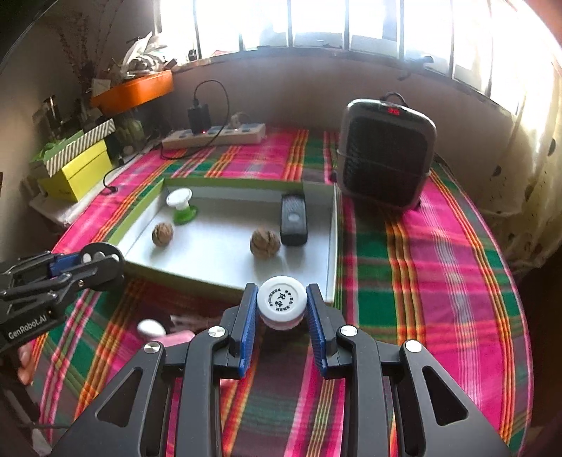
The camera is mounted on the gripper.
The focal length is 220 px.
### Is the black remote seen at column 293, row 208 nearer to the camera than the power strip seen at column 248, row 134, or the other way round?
The black remote is closest.

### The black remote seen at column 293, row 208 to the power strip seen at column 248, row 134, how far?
Best guess: 27.2 centimetres.

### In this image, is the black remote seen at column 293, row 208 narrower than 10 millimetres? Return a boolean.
False

